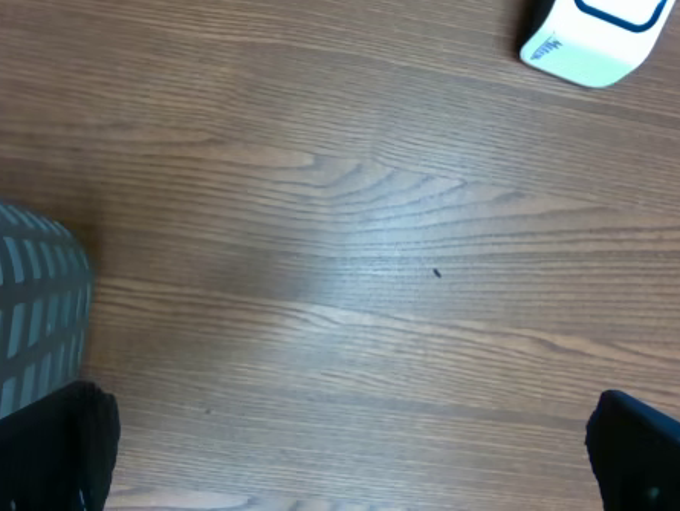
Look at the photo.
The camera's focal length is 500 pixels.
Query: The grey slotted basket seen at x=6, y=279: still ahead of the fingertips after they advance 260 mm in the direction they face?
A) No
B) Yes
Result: A) No
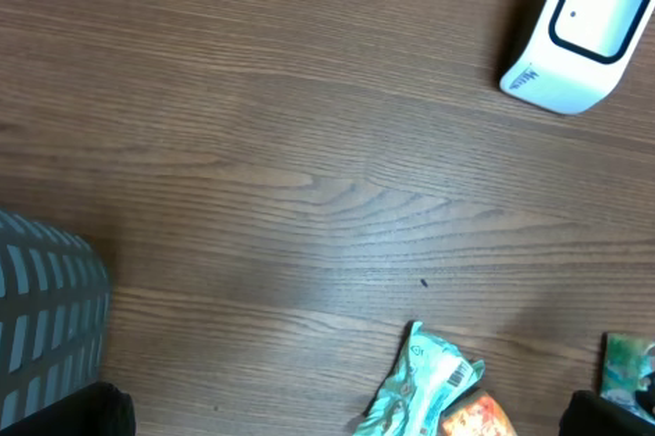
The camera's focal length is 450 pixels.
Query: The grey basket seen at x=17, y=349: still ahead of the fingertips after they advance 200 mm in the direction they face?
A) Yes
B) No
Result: B) No
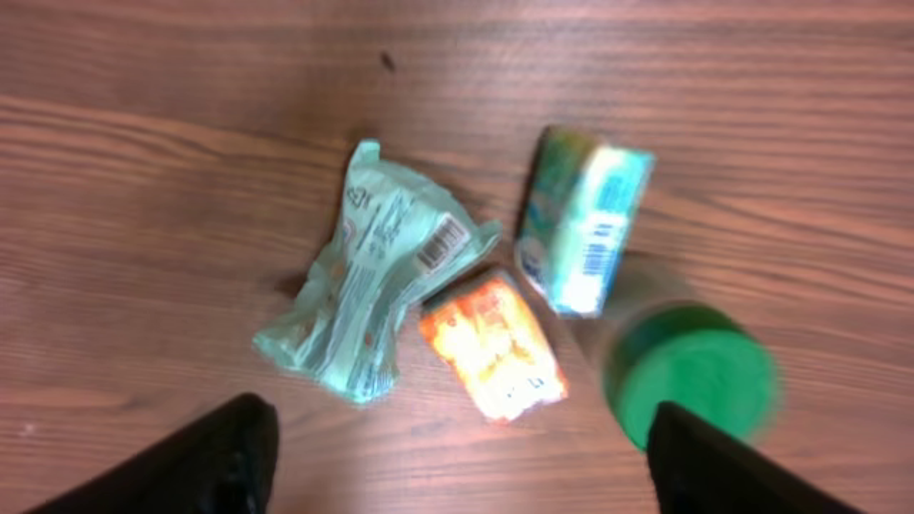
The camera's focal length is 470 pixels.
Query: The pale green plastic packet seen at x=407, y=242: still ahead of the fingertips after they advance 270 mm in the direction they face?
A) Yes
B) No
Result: B) No
